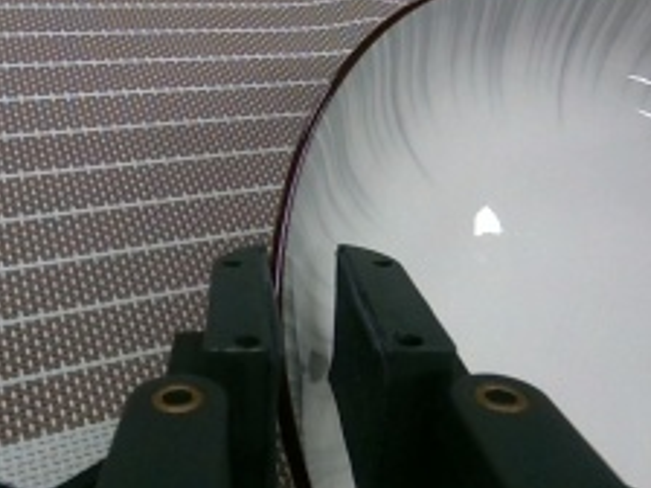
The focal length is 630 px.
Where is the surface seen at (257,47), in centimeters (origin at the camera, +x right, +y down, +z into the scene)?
(-2.3, -6.5, 20.9)

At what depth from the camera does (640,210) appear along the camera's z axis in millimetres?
202

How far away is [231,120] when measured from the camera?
185mm

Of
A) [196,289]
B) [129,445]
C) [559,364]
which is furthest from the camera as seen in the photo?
[559,364]

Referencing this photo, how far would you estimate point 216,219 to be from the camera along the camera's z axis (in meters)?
0.16

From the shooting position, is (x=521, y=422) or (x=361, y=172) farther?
(x=361, y=172)

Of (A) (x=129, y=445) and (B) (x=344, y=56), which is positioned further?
(B) (x=344, y=56)

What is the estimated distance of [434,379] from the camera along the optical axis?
0.07 m

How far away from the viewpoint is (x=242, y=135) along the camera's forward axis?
0.18 meters

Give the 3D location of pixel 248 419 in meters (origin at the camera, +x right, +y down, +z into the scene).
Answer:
(-0.010, 0.022, 0.078)

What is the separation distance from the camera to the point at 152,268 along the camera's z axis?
14.7cm

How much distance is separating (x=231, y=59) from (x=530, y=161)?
9.7cm

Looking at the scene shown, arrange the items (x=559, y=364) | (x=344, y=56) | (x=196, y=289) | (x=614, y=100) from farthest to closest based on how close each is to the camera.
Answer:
(x=344, y=56) → (x=614, y=100) → (x=559, y=364) → (x=196, y=289)

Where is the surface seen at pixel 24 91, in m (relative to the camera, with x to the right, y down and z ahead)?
(-0.082, -0.042, 0.165)

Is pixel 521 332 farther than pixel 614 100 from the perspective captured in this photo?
No

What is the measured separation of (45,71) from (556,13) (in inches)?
5.57

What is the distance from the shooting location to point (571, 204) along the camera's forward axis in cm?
19.5

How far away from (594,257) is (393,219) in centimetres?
6.7

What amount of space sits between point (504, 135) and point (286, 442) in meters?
0.13

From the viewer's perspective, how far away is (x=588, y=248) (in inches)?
7.62

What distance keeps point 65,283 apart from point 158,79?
76 mm

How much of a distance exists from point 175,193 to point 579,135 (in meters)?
0.12

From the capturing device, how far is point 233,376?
0.249 ft
